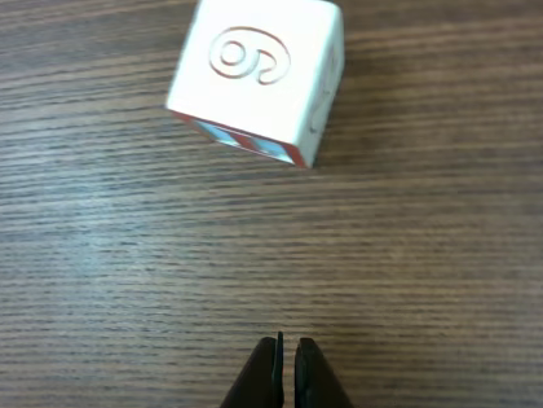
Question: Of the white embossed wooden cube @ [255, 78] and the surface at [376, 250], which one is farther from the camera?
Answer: surface at [376, 250]

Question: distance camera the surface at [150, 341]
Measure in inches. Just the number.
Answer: 4.6

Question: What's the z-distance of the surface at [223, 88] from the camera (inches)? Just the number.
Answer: 3.4

